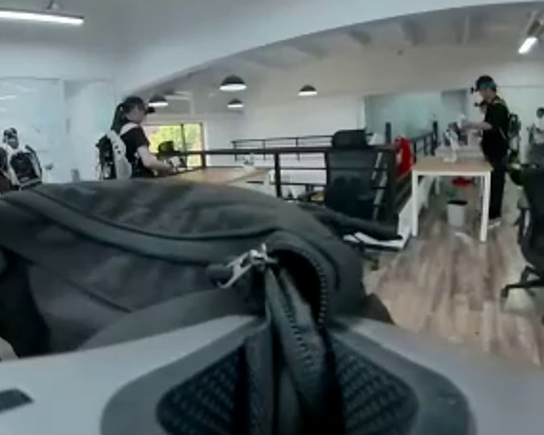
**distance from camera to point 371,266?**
Roughly 235.3 cm.

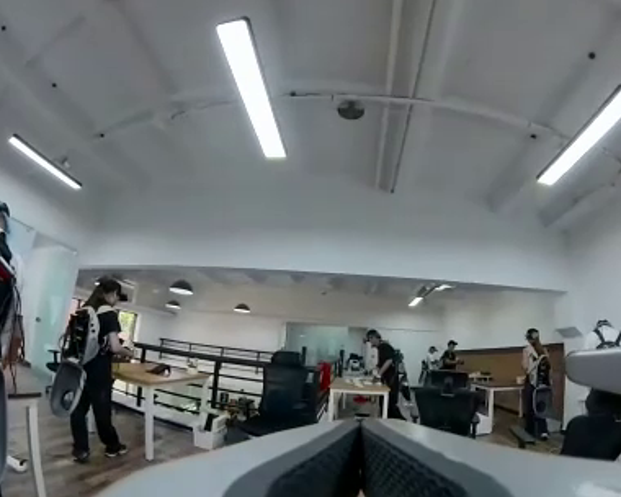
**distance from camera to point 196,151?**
Roughly 350.6 cm.

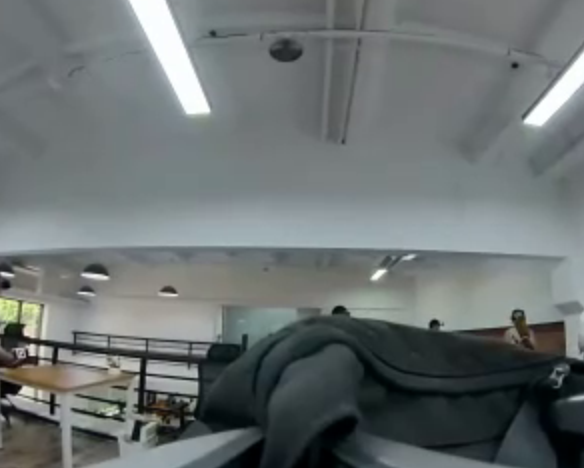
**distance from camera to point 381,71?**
Roughly 249.0 cm.

